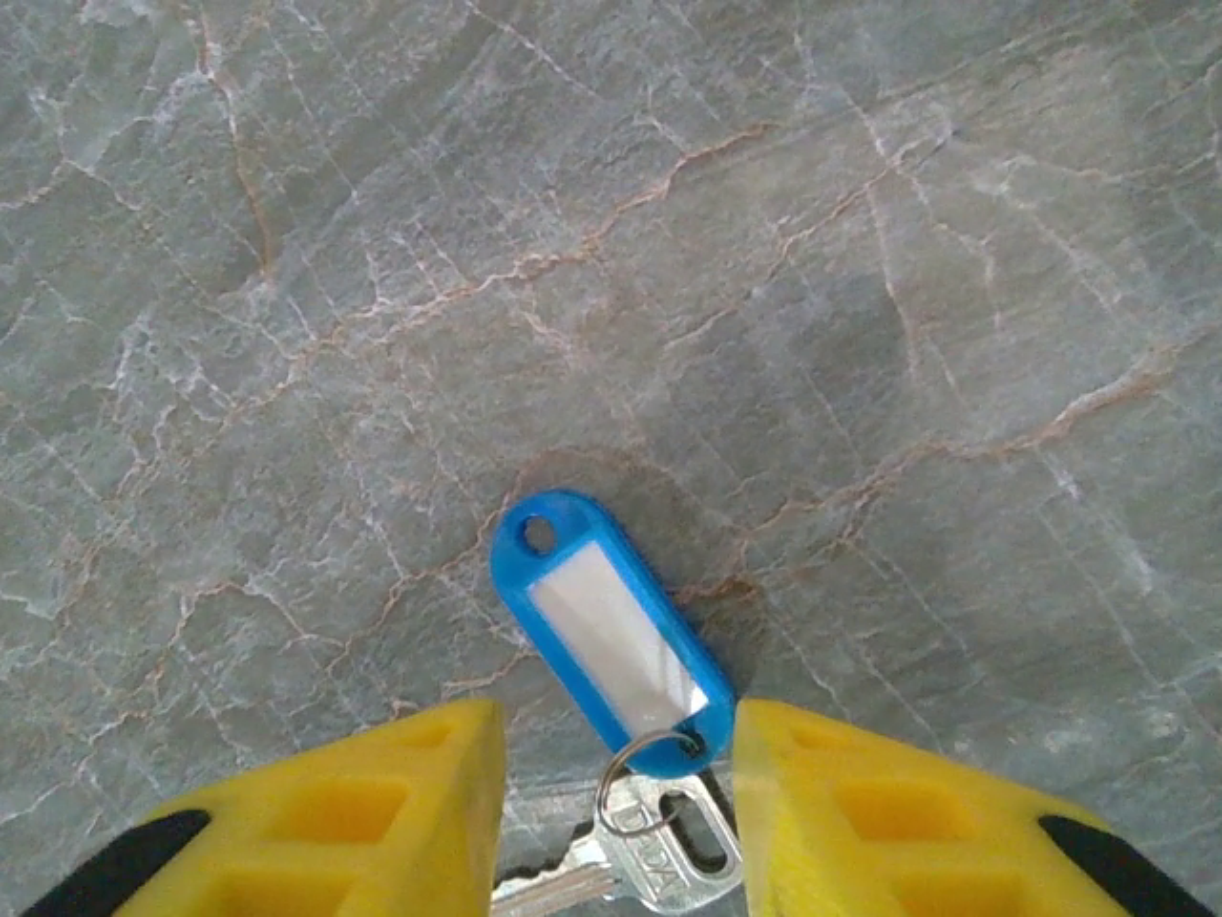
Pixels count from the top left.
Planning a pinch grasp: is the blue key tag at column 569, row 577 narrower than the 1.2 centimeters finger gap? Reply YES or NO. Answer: NO
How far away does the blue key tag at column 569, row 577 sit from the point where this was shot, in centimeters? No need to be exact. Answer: 12 centimeters
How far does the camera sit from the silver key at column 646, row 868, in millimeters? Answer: 120 millimeters
